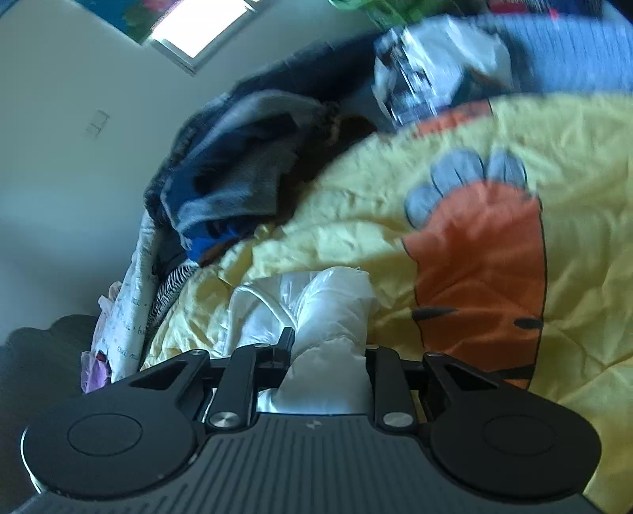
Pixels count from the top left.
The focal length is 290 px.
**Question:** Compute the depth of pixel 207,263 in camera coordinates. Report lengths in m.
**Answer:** roughly 0.350 meters

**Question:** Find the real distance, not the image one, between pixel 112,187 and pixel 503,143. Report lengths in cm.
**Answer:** roughly 186.5 centimeters

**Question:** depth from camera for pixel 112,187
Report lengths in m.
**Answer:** roughly 1.416 meters

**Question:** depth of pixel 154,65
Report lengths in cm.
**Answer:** roughly 118.4 centimeters

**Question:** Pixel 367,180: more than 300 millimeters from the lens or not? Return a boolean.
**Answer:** false

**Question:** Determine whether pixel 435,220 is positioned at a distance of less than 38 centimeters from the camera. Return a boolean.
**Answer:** true

